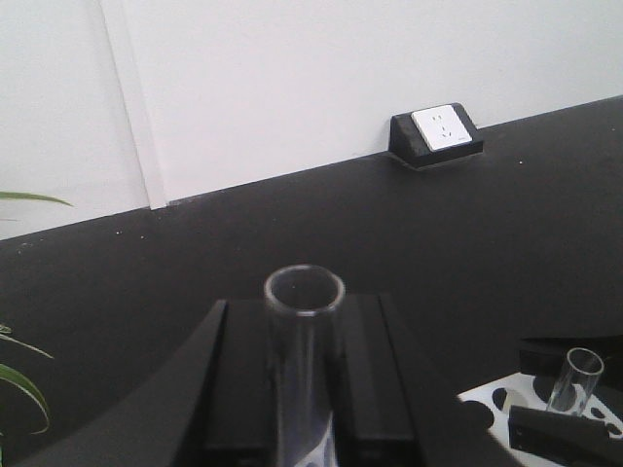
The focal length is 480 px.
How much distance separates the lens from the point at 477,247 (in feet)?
2.117

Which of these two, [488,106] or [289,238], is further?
[488,106]

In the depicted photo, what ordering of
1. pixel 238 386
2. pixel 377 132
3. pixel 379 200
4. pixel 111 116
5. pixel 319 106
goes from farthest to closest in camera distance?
pixel 377 132
pixel 319 106
pixel 379 200
pixel 111 116
pixel 238 386

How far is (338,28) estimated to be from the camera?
753 mm

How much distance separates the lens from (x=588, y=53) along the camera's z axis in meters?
1.003

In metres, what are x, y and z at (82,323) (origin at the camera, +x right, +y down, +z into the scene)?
(-0.251, 0.126, 0.551)

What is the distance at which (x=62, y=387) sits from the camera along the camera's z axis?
1.567 ft

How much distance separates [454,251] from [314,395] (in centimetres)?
57.6

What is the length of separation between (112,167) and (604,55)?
3.299ft

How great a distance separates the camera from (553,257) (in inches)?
24.46

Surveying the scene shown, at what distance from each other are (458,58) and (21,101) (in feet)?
2.308

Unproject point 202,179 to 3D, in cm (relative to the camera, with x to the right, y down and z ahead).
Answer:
(-16.1, -5.5, 78.2)

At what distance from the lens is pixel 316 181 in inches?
31.97

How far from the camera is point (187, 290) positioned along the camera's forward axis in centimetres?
59.1

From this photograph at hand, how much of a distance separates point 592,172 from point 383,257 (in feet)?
1.410

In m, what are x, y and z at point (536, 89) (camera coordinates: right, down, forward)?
(0.479, -0.255, 0.991)

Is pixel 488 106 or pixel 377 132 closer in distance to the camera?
pixel 377 132

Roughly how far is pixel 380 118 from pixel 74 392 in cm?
63.9

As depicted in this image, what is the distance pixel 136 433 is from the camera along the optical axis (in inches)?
2.68

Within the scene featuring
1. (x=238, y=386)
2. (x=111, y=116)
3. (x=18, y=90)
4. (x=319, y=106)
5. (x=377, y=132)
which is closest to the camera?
(x=238, y=386)

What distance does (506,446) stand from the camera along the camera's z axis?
32.2cm

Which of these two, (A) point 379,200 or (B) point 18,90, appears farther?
(A) point 379,200

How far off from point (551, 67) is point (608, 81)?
0.648 feet
